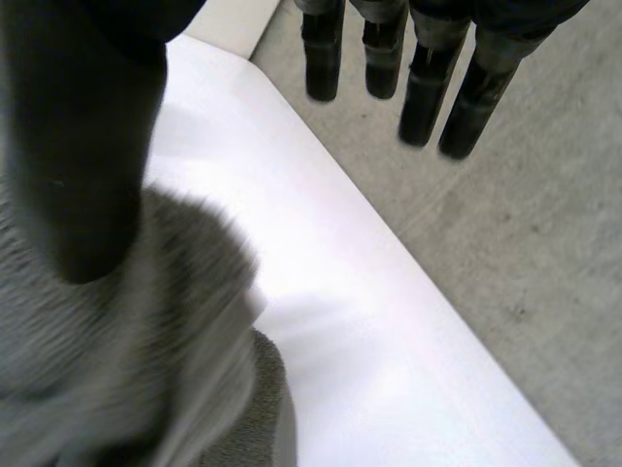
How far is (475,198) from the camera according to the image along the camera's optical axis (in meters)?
0.58

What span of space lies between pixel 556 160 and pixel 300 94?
0.51m

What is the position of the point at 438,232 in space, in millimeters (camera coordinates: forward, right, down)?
(620, 213, 3)

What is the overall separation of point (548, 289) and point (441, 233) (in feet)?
0.55

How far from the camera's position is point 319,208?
0.60 metres

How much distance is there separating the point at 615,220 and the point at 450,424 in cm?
32.1

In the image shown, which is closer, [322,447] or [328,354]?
[322,447]

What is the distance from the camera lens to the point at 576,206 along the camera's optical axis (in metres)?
0.49

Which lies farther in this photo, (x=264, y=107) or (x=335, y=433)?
(x=264, y=107)

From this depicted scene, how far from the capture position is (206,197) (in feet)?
1.59

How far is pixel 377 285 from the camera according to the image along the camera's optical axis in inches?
21.34

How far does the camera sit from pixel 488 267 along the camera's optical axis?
568 mm

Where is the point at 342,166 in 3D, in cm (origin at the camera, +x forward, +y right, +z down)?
(74.4, 6.8, -12.3)

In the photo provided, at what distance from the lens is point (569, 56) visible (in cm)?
49.7

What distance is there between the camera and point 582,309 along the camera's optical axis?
49.1cm

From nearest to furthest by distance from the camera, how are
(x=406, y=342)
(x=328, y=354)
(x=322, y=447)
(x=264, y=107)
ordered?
(x=322, y=447) < (x=328, y=354) < (x=406, y=342) < (x=264, y=107)

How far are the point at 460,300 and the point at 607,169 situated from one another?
260mm

